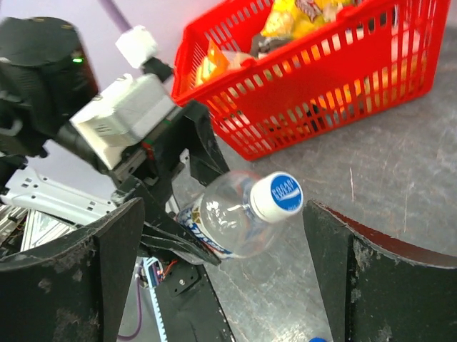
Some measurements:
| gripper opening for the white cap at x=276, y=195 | 0.03 meters |
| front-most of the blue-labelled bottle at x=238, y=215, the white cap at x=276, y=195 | the white cap |
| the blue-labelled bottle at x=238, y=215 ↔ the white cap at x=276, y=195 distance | 0.04 meters |
